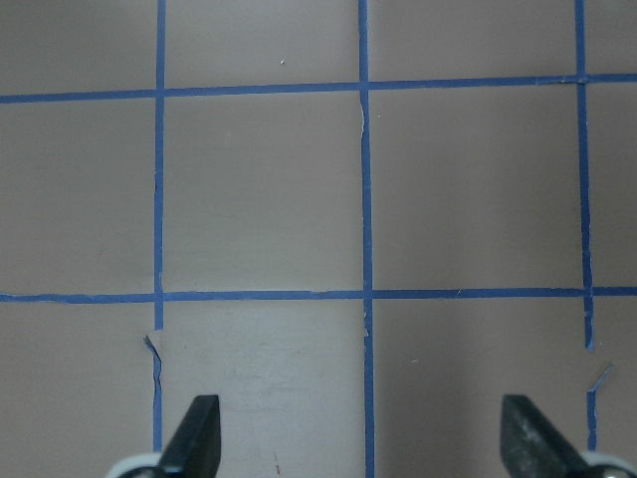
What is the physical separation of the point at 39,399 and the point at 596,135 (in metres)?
0.70

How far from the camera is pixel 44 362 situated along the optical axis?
0.53 metres

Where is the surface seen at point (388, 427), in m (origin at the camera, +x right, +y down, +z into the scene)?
(0.075, 0.207, 0.511)

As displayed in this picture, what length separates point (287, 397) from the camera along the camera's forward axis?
51.8cm

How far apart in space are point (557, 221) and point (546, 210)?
1.7cm

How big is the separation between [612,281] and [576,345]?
8.0 centimetres

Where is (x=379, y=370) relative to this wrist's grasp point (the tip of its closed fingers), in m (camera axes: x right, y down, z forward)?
(0.053, 0.088, 0.354)

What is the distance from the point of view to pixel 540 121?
0.52 metres

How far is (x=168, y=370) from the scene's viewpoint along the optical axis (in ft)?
1.73

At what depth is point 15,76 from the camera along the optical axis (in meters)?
0.55

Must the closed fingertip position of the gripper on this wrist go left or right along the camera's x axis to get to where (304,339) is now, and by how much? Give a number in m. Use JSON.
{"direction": "left", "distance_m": 0.032}

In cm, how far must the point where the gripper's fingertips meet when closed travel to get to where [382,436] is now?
38.9

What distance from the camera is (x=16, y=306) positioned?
53.8 centimetres

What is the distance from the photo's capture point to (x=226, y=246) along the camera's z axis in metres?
0.53

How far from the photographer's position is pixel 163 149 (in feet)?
1.77

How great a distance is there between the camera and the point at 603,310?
50.5cm

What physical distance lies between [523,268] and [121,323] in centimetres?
45.8

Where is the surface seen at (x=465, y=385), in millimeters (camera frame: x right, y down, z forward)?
(159, 160, 509)

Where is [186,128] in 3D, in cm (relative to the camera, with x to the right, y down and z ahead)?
(-15.7, -13.1, 53.9)

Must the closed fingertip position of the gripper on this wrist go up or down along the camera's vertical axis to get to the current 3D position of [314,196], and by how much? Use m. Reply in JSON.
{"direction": "up", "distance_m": 0.108}

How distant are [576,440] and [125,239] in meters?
0.55

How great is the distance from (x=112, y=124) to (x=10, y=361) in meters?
0.30
